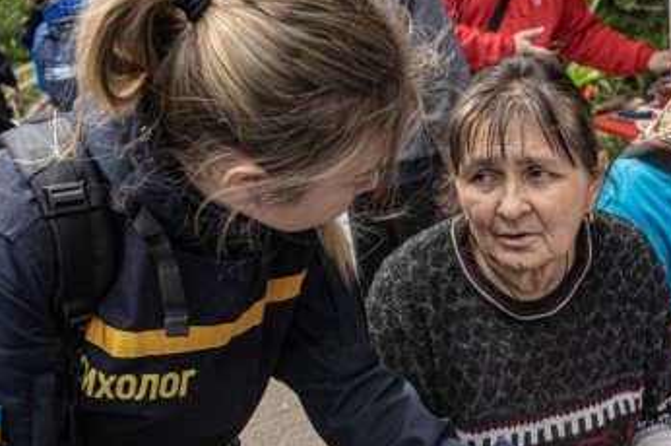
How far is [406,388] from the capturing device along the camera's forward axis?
1.64 m

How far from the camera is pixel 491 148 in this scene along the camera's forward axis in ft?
5.77

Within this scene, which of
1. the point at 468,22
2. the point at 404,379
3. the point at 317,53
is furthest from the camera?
the point at 468,22

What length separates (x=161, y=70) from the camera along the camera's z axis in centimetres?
125

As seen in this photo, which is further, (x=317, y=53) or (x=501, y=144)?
(x=501, y=144)

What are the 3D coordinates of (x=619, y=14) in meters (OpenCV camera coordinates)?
(2.56, -1.86, 7.50)

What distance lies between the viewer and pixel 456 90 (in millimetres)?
3046

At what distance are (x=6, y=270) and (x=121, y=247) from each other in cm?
17

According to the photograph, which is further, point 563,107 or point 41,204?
point 563,107

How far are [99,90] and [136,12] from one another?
12 cm

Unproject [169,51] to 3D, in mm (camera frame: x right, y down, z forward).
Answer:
(-239, -247, 1251)

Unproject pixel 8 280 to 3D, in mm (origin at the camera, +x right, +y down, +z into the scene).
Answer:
(-438, 79, 1141)

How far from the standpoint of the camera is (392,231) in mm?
3550

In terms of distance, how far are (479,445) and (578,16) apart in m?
3.02

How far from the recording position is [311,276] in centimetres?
160

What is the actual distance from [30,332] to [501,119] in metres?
1.04

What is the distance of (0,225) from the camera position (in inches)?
45.7

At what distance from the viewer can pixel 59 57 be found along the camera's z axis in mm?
6467

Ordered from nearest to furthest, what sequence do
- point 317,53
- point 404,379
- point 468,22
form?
1. point 317,53
2. point 404,379
3. point 468,22

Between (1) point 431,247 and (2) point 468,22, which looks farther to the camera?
(2) point 468,22

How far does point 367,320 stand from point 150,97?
2.47 ft

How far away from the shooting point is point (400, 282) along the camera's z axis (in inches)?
70.8

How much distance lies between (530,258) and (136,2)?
94cm
